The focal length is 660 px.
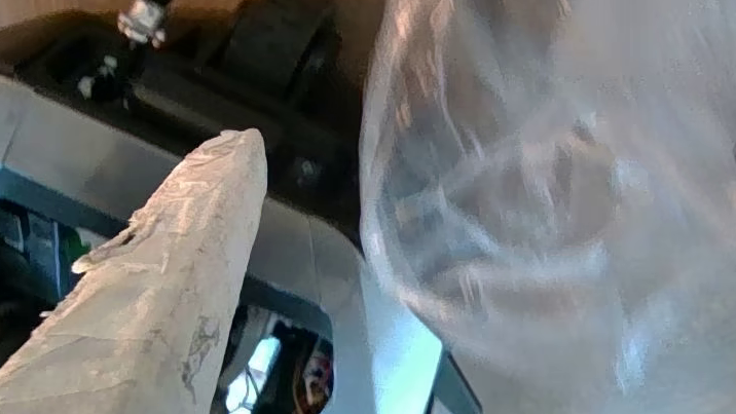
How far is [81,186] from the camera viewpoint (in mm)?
484

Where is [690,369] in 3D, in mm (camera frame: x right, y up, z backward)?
(394, -201, -774)

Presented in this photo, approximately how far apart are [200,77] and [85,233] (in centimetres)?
15.3

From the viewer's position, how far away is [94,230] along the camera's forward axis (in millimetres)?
513

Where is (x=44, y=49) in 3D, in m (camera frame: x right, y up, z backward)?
(-0.206, 0.101, -0.458)

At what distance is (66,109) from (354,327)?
237 mm

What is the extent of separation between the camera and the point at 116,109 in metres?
0.448

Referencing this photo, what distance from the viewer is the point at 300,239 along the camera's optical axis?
45.4cm

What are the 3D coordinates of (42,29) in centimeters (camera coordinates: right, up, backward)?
(-21.1, 11.7, -46.8)

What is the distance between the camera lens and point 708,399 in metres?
0.798

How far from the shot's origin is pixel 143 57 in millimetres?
470

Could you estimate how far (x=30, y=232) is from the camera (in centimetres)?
57.5

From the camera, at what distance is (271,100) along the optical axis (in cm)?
47.5

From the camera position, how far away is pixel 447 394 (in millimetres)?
593
